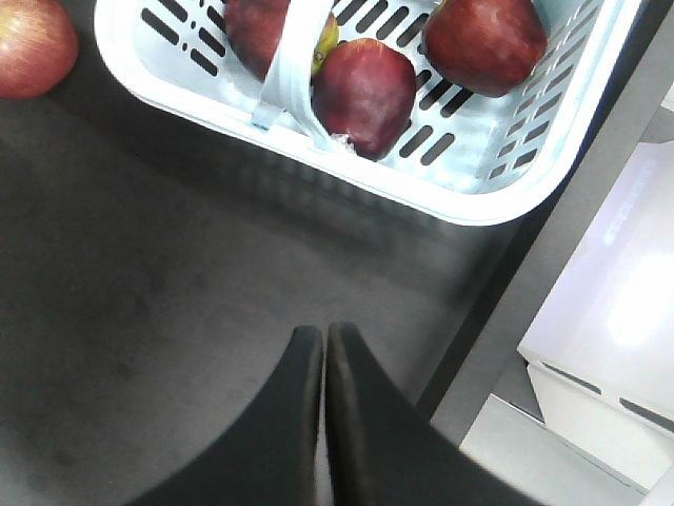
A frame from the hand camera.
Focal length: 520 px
The scene depth at pixel 349,96 is 336 mm.
From where the picture was taken, pixel 431,361 is about 387 mm away.
Along the camera's viewing axis, pixel 433,338 is 386 mm out.
In the real scene, pixel 433,338 and pixel 99,158 are separated by 304 mm, point to point.
